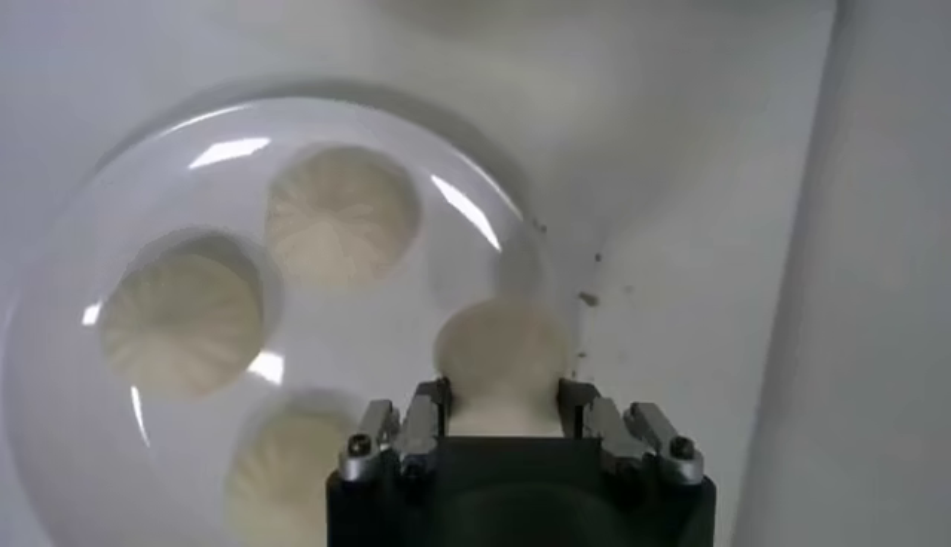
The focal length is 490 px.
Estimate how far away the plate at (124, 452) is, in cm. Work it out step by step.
Real size ≈ 17.3 cm
Edge pixels: (121, 154), (307, 404)
Size in the image = √((307 − 121)² + (404 − 154)²) = 312 px
Depth = focal length × real size / size in the image = 490 × 17.3 / 312 = 27.2 cm
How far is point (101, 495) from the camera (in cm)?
27.7
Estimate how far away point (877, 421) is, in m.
0.303
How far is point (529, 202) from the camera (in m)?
0.331
